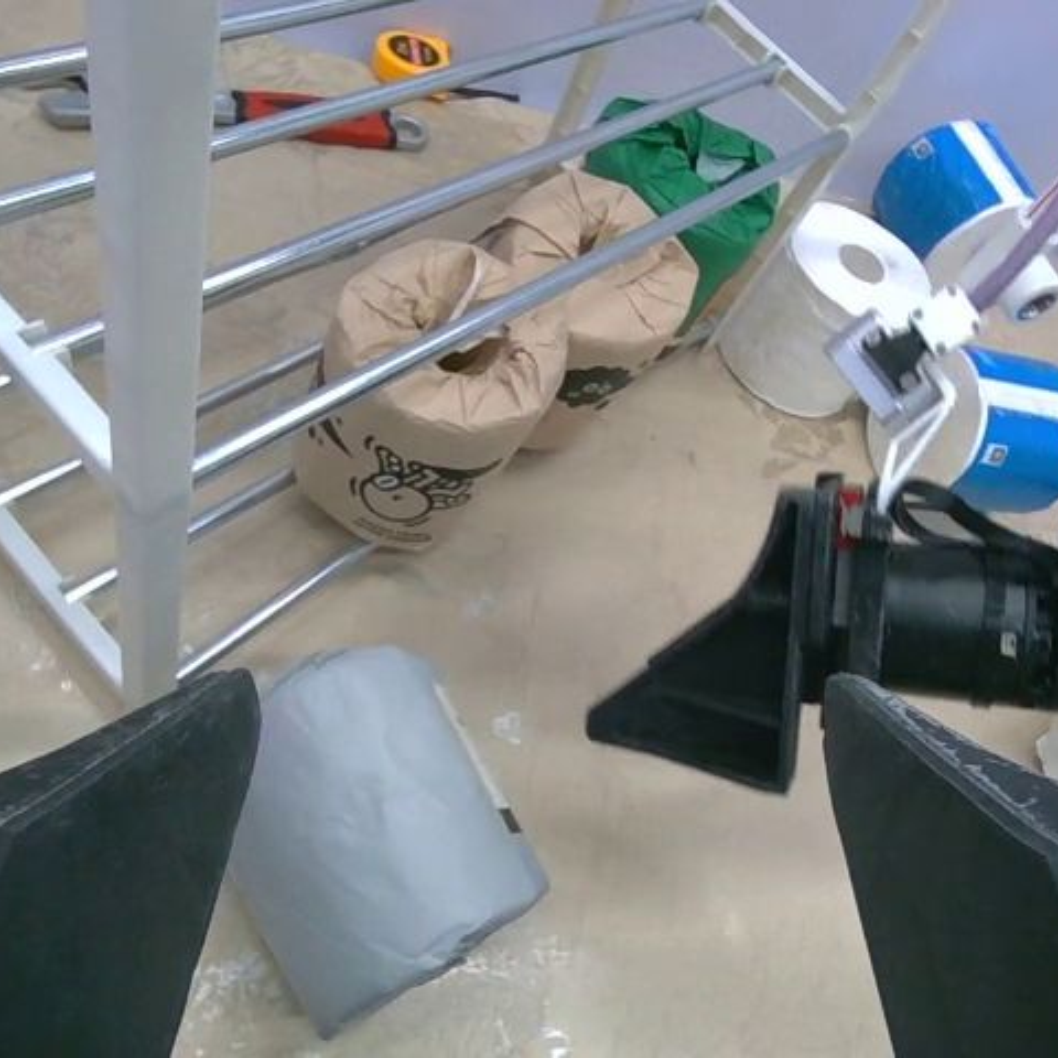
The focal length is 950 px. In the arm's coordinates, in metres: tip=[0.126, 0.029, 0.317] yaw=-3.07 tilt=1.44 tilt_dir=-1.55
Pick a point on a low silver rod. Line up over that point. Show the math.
Low silver rod: pixel (56, 192)
Going straight down, the gripper lands at: (337, 946)
Error right in the image ≈ -0.137 m
Error up in the image ≈ 0.207 m
Image right, in the arm's axes = (cos(yaw), sin(yaw)) = (cos(-3.07), sin(-3.07)) = (-0.997, -0.072)
Image up, in the arm's axes = (-sin(yaw), cos(yaw)) = (0.072, -0.997)
Move = error right × image right + error up × image up = -0.137 × (-0.997, -0.072) + 0.207 × (0.072, -0.997) = (0.151, -0.197) m
Goal = tip + move = (0.126, 0.029) + (0.151, -0.197) = (0.277, -0.168) m
Distance to move = √(0.151² + (-0.197)²) = 0.248 m
Already lined up (within 0.02 m)? 0.248 ≥ 0.02, so no
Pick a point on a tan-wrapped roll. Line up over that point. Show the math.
Tan-wrapped roll: pixel (395, 461)
Going straight down, the gripper lands at: (337, 946)
Error right in the image ≈ -0.004 m
Error up in the image ≈ 0.195 m
Image right, in the arm's axes = (cos(yaw), sin(yaw)) = (cos(-3.07), sin(-3.07)) = (-0.997, -0.072)
Image up, in the arm's axes = (-sin(yaw), cos(yaw)) = (0.072, -0.997)
Move = error right × image right + error up × image up = -0.004 × (-0.997, -0.072) + 0.195 × (0.072, -0.997) = (0.018, -0.194) m
Goal = tip + move = (0.126, 0.029) + (0.018, -0.194) = (0.144, -0.165) m
Distance to move = √(0.018² + (-0.194)²) = 0.195 m
Already lined up (within 0.02 m)? 0.195 ≥ 0.02, so no
